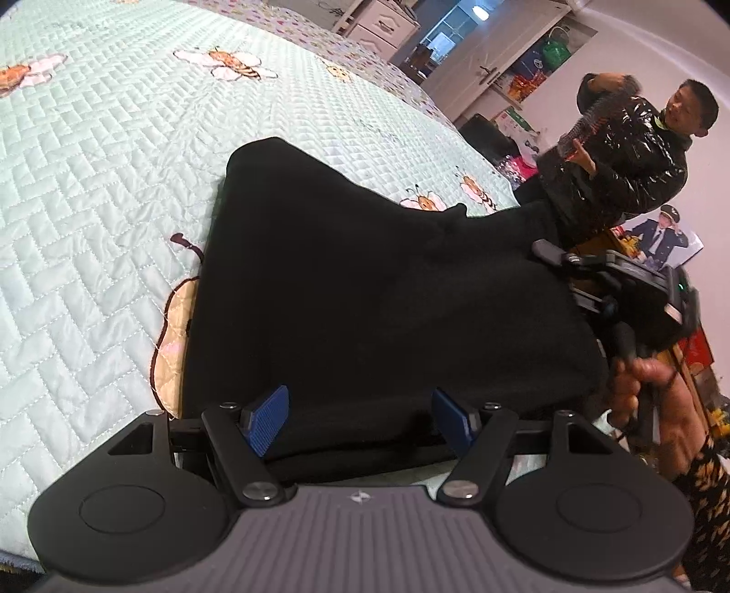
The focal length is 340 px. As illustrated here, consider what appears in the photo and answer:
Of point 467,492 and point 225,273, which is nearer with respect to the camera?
point 467,492

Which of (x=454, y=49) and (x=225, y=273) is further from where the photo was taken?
(x=454, y=49)

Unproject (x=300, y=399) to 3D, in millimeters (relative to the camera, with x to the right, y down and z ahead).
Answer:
(-29, 45, 161)

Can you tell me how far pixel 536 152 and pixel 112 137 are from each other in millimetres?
2152

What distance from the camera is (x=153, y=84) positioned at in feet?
0.813

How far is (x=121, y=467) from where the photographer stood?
0.056m

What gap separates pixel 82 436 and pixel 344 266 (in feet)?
0.578

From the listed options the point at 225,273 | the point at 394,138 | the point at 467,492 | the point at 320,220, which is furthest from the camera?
the point at 394,138

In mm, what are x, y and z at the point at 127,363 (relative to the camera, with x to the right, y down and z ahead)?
(-107, 26, 129)

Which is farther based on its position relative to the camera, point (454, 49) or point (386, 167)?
point (454, 49)

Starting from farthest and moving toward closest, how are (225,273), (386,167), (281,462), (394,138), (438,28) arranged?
(438,28), (394,138), (386,167), (225,273), (281,462)

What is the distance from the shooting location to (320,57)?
67.7 centimetres

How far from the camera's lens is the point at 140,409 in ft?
0.401

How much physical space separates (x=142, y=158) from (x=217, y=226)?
0.104m

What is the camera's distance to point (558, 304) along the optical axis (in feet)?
0.697

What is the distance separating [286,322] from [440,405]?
9.3 cm

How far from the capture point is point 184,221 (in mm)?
193

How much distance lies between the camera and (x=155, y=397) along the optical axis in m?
0.129

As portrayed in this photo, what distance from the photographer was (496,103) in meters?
2.095

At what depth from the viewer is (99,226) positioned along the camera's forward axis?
150 mm

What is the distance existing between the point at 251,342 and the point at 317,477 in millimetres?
71

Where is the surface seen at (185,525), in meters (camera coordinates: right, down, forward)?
(-0.031, 0.038, 0.045)

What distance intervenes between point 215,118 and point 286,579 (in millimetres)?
355
